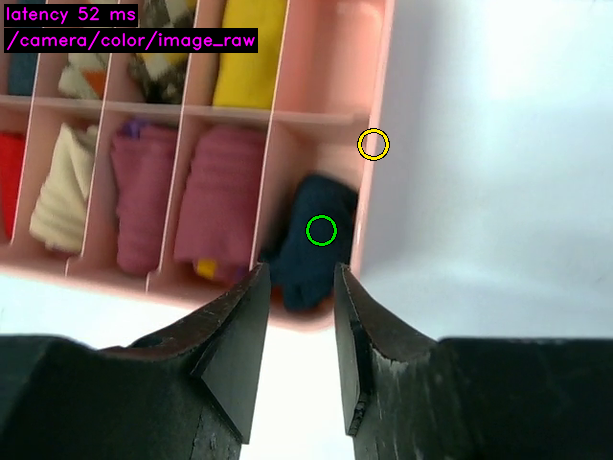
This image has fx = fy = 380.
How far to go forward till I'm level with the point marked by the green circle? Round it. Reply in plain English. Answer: 6 centimetres along the approach axis.
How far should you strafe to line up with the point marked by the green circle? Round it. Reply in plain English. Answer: It's 1 centimetre right.
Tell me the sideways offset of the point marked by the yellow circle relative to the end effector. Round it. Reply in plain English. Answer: Looks like 3 centimetres right.
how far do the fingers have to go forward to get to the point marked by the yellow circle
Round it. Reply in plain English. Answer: 7 centimetres more.
